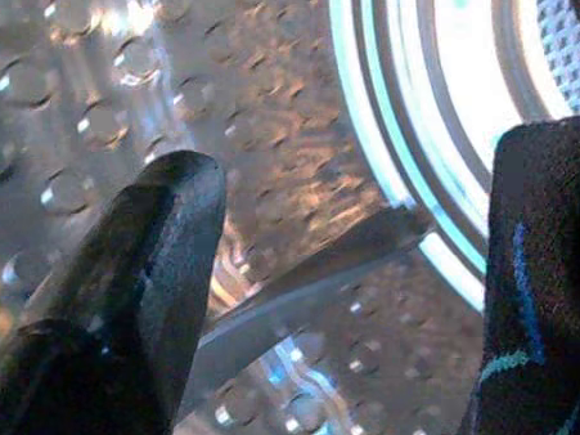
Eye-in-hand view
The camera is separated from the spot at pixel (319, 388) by 37 cm.
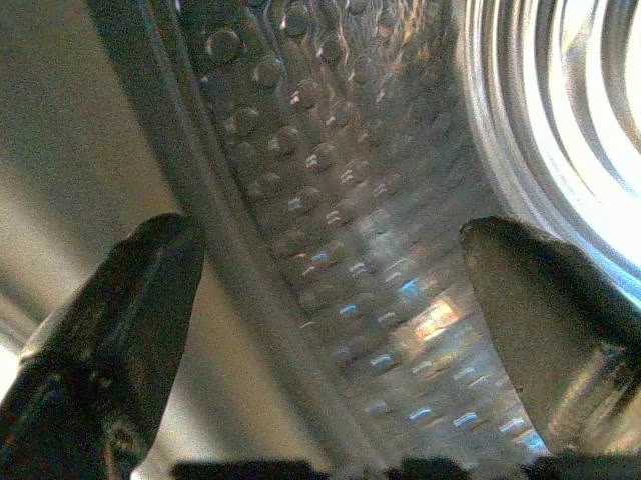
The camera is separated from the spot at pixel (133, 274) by 7 cm.
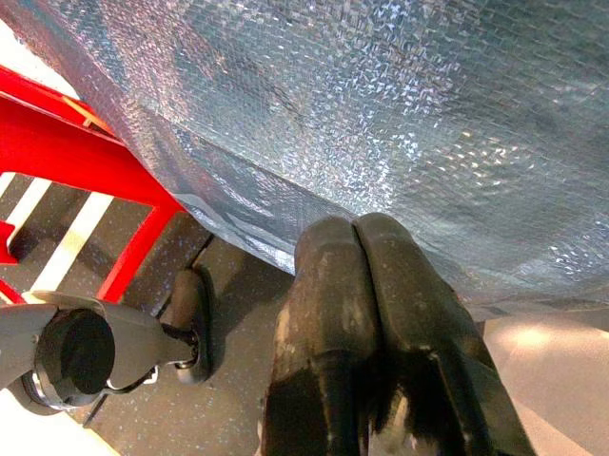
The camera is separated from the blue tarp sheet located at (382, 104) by 12 cm.
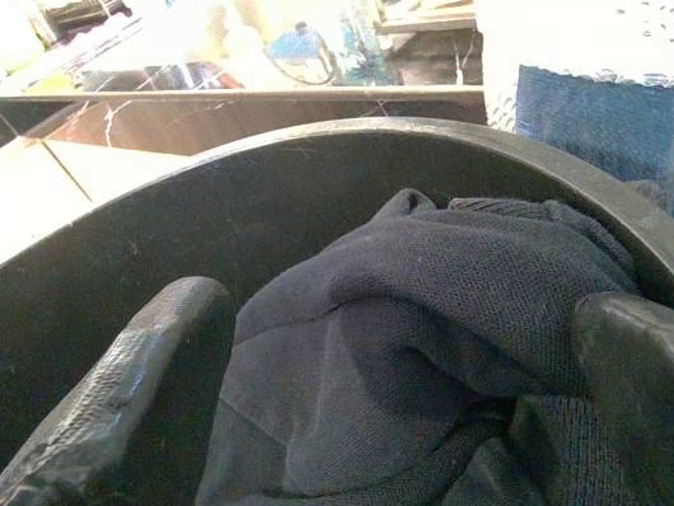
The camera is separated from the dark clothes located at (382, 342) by 12 cm.
